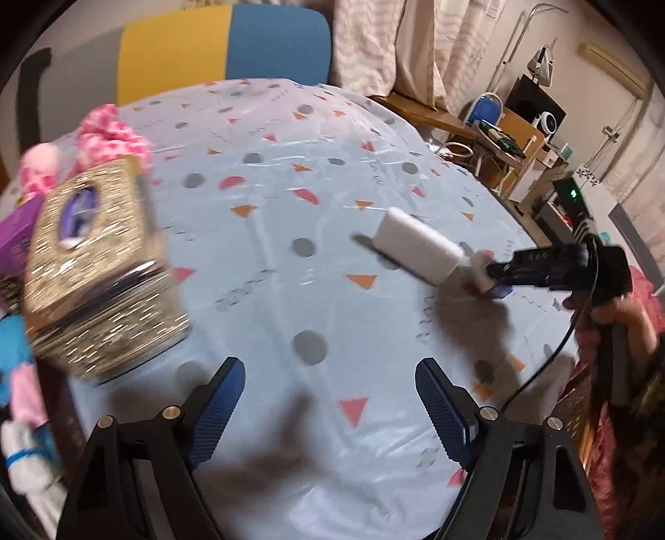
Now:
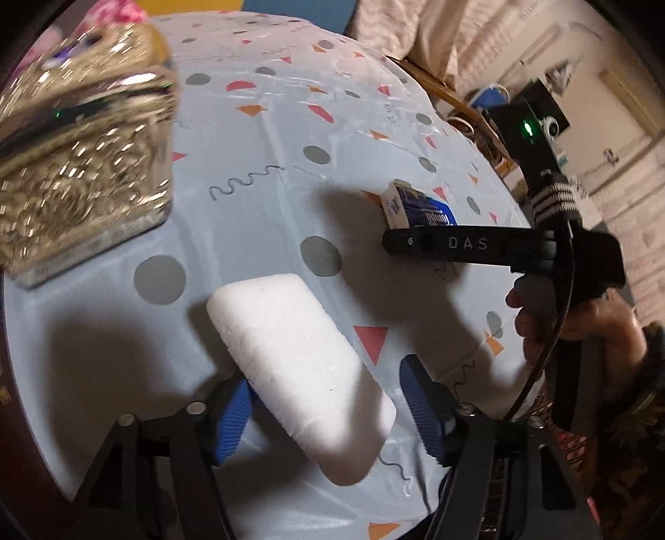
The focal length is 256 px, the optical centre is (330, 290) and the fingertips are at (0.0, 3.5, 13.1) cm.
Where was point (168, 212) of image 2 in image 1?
[189, 329]
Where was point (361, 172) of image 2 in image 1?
[346, 252]
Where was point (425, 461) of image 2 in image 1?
[405, 498]
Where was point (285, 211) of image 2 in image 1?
[278, 312]
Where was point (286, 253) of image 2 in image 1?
[280, 352]
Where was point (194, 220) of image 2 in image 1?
[210, 331]
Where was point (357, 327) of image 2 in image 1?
[341, 402]
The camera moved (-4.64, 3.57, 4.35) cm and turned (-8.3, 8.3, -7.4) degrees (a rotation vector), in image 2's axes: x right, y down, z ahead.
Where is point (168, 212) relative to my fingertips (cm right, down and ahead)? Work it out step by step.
Same point in image 1: (189, 329)
Lens distortion: too large to triangulate
Estimated depth ≈ 12.4 cm
Right of the camera ≈ -9.6 cm
Down from the camera ≈ -4.6 cm
From the fingertips = (right, down, depth) − fingertips = (-9.6, -4.6, 12.4) − (0.0, 3.5, 13.1) = (-9.6, -8.1, -0.7) cm
Would the fingertips close on that exact spot? no
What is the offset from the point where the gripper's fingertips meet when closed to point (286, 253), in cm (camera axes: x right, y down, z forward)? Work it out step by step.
Same point in image 1: (280, 352)
Lens distortion: too large to triangulate
Estimated depth ≈ 15.9 cm
Right of the camera = (x − centre x) × depth / focal length = (286 − 330) × 15.9 / 256 = -2.7 cm
Down from the camera = (y − centre y) × depth / focal length = (253 − 290) × 15.9 / 256 = -2.3 cm
From the fingertips = (right, down, depth) − fingertips = (-2.7, -2.3, 15.9) − (0.0, 3.5, 13.1) = (-2.7, -5.8, 2.8) cm
Would the fingertips close on that exact spot? no
